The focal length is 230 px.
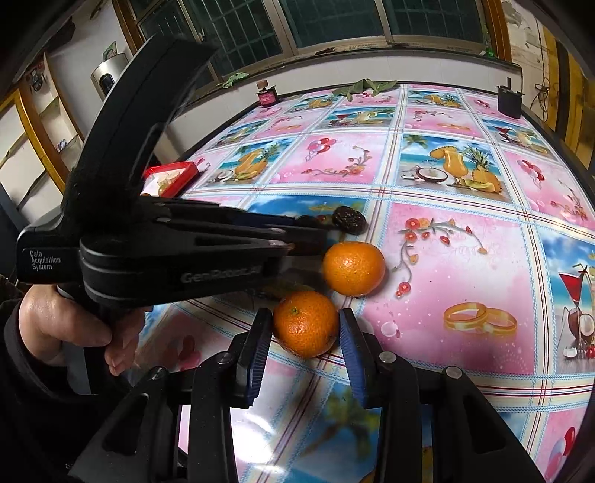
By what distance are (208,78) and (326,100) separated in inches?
62.25

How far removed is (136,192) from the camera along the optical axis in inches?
2.52

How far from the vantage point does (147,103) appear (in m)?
0.05

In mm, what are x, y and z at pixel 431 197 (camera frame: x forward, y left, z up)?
(178, -115, 53)

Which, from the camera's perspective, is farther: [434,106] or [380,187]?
[434,106]

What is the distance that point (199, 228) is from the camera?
9.4cm

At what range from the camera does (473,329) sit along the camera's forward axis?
0.10 metres

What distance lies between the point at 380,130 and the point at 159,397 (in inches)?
14.18

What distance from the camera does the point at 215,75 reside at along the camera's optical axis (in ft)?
4.16

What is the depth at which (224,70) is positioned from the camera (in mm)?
1286

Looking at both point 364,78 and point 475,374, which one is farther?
point 364,78

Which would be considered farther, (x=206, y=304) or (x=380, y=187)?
(x=380, y=187)

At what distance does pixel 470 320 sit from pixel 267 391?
13.0cm

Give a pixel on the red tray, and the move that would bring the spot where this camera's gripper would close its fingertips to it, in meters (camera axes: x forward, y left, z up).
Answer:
(172, 175), offset (0.213, 0.235, 0.180)

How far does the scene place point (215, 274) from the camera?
7.7 cm

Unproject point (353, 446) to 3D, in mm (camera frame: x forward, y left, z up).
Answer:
(85, -26, -99)

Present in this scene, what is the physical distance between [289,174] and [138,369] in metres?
0.27

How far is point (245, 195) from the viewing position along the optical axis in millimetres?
264
